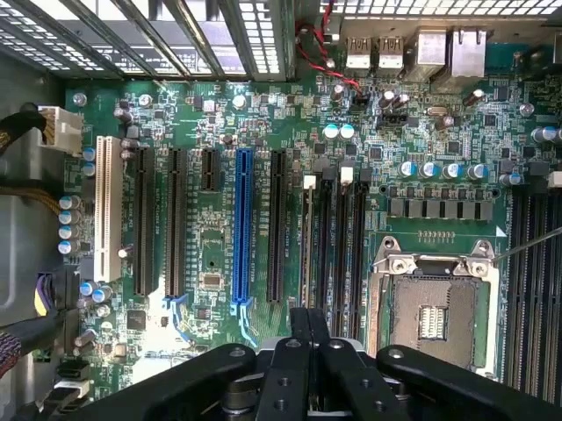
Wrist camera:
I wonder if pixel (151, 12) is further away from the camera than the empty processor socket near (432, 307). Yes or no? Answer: no
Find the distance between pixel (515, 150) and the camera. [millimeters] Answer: approximately 203 millimeters
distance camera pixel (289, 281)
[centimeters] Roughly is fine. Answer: approximately 21 centimeters
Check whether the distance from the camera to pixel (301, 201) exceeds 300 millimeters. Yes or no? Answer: no
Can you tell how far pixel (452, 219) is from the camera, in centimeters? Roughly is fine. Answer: approximately 20 centimeters
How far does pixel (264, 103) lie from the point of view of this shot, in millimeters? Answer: approximately 209 millimeters
